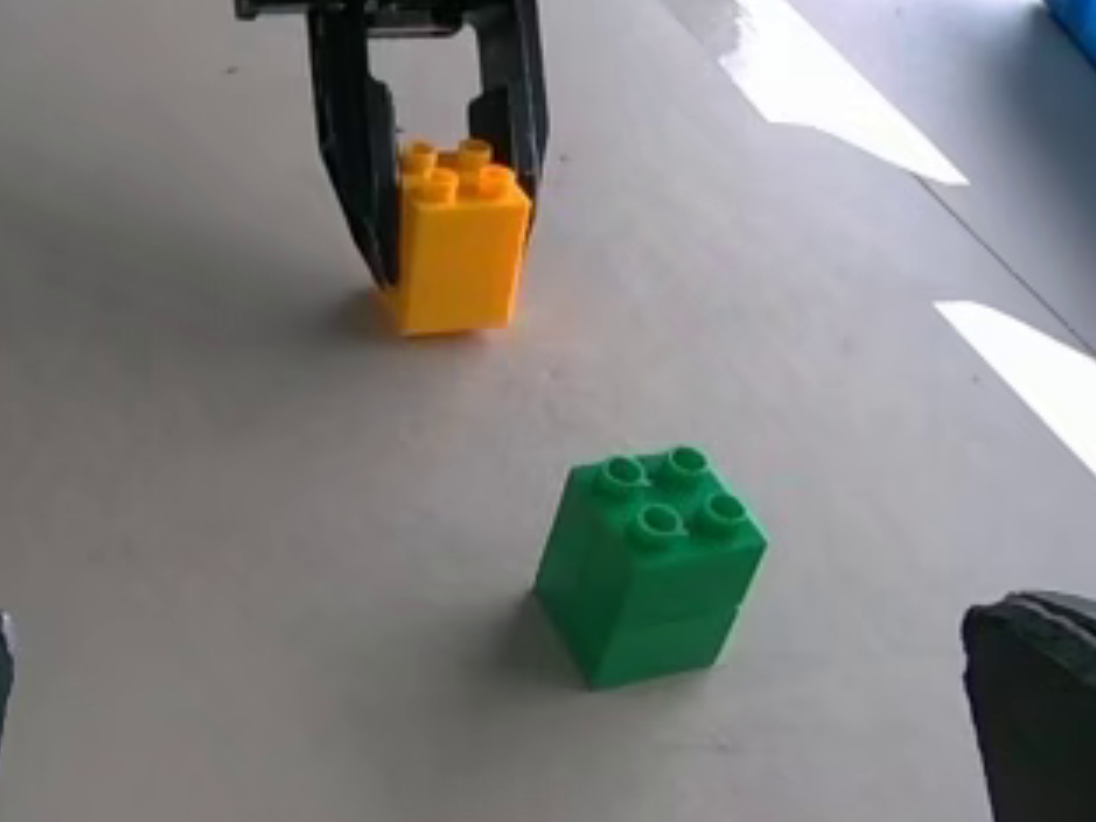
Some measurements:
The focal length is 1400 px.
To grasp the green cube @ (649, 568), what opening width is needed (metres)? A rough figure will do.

0.05 m

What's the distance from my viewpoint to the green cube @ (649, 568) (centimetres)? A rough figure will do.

26 cm

